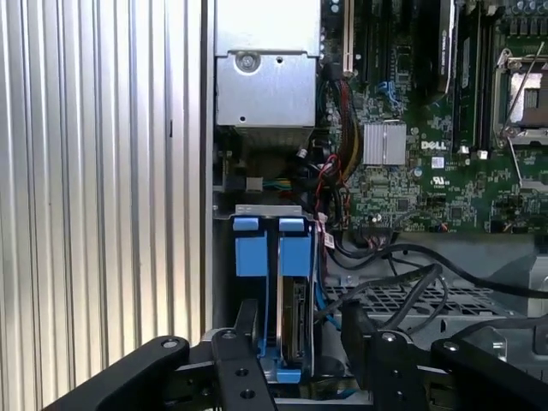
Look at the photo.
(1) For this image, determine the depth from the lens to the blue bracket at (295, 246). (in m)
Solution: 0.225m, roughly.
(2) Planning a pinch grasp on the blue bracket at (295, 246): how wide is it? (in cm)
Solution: 2.0cm
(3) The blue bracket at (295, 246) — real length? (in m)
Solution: My estimate is 0.039m.
